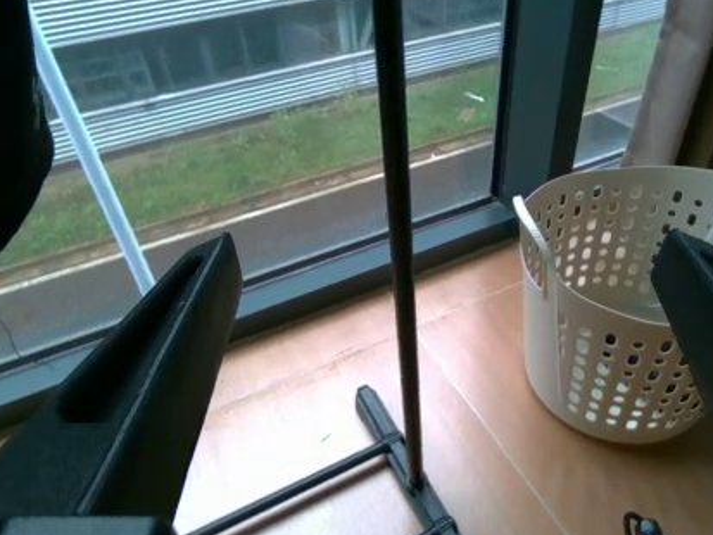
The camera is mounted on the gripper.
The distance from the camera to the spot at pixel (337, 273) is 1.262 metres.
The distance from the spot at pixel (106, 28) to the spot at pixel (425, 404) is 0.805 metres.
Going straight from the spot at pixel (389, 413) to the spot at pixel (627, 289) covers 0.520 metres.
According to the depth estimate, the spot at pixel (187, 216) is 1.106 metres from the camera.
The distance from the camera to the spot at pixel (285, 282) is 1.255 metres.
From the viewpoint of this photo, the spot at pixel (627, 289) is 1.045 metres away.
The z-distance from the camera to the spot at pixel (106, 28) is 0.855 metres.
